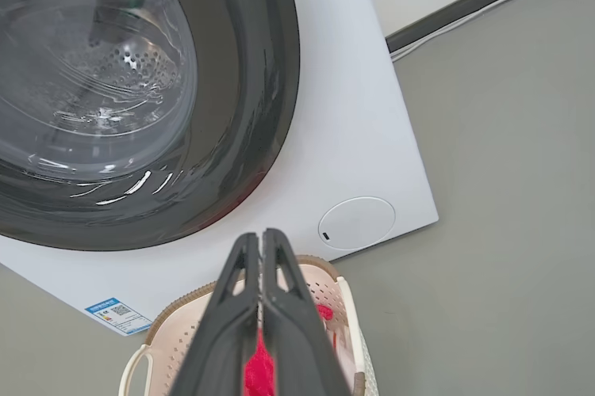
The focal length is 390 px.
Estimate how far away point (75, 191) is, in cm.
48.9
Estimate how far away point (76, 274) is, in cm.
62.4
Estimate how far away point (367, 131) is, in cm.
47.8
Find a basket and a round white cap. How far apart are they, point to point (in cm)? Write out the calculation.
Basket: at (167, 344), depth ≈ 56.6 cm
Round white cap: at (356, 222), depth ≈ 58.5 cm
Gap across the image ≈ 33.1 cm
Depth gap = 58.5 - 56.6 = 1.9 cm
Total distance = sqrt(gap across the image^2 + depth gap^2) = sqrt(33.1^2 + 1.9^2) = 33.2 cm
